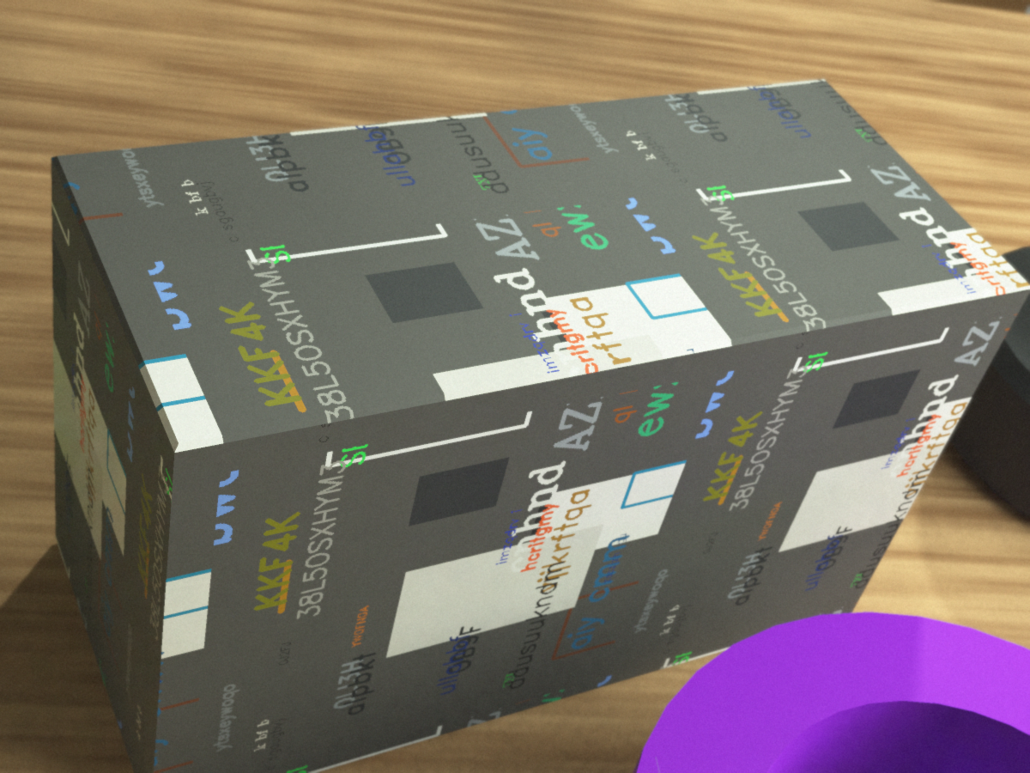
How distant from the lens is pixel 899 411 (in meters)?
0.290

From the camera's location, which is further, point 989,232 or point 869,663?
point 989,232

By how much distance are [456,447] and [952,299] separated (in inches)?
3.85

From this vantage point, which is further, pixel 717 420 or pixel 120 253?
pixel 717 420

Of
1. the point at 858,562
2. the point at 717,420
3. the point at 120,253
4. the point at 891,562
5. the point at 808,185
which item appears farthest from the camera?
the point at 891,562

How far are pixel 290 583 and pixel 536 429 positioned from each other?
0.047 metres

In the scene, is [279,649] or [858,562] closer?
[279,649]

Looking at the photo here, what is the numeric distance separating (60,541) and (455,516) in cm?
10.4

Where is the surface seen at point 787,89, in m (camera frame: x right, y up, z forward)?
(0.057, 0.062, 0.314)

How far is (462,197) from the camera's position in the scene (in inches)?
10.40

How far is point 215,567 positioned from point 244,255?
5.0 centimetres

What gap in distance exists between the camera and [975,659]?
277 mm

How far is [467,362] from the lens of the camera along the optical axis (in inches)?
9.18

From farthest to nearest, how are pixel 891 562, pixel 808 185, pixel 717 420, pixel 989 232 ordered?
pixel 989 232, pixel 891 562, pixel 808 185, pixel 717 420

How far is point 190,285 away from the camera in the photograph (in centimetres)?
23.3

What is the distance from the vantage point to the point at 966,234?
0.288 m

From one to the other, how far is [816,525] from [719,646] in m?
0.038

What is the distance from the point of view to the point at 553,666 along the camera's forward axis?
0.300 m

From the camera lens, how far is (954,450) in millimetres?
394

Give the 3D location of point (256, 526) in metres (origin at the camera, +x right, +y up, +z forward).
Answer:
(-0.039, -0.021, 0.228)

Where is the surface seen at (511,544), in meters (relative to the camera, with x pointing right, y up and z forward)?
(-0.001, -0.027, 0.262)

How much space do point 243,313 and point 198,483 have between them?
1.16 inches

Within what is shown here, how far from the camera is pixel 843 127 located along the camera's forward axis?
0.307 meters
